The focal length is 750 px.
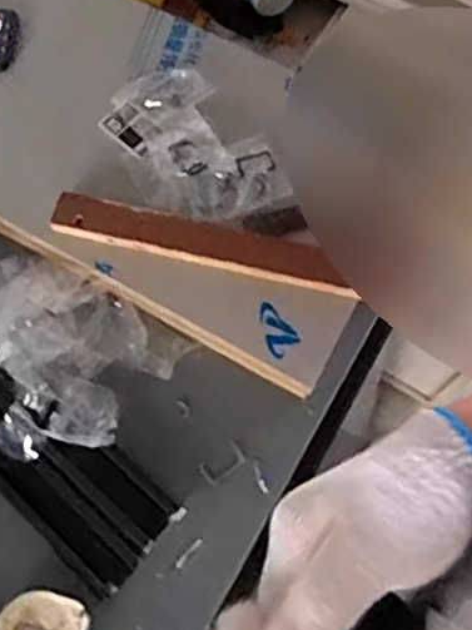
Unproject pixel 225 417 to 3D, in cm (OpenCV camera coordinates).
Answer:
(-0.9, 8.6, 66.1)

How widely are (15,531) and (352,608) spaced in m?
0.366

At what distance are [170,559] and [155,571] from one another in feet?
0.047

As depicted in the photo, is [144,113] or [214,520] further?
[144,113]

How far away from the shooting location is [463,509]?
1.191 ft

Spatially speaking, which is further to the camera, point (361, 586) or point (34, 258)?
point (34, 258)

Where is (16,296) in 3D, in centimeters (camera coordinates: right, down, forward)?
(-19.1, -1.8, 65.5)

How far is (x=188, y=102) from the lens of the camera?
70.4 cm

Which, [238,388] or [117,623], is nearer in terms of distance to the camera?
[117,623]

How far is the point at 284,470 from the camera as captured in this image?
64.8 cm

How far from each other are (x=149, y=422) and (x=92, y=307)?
0.113 m

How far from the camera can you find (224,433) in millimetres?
657

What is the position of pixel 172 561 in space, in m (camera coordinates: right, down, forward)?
(-0.050, 0.190, 0.622)

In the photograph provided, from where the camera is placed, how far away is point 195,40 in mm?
733

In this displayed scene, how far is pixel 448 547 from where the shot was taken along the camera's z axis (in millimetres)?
355

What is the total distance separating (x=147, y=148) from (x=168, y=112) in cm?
4.7

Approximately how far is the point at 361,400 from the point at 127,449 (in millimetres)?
821

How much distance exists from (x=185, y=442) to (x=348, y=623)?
1.080 feet

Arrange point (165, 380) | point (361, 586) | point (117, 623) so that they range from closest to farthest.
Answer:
point (361, 586) < point (117, 623) < point (165, 380)

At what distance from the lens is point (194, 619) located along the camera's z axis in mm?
617

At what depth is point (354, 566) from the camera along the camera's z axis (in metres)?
0.340

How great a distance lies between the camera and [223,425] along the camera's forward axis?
2.162ft

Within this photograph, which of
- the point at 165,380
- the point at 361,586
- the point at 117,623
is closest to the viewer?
the point at 361,586
